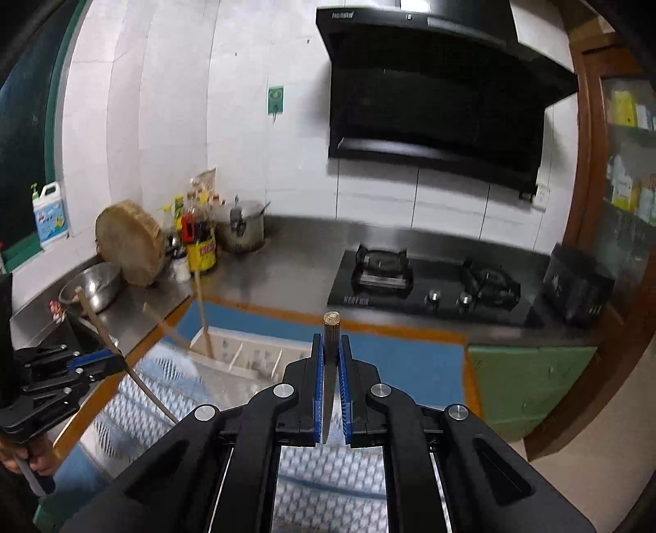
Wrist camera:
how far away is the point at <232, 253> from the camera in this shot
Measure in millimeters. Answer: 1008
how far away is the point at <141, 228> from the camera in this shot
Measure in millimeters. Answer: 619
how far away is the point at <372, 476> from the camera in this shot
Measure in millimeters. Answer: 279
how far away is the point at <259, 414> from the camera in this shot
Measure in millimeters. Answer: 65
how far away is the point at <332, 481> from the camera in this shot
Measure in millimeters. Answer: 273
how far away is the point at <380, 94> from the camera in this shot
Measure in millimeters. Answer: 728
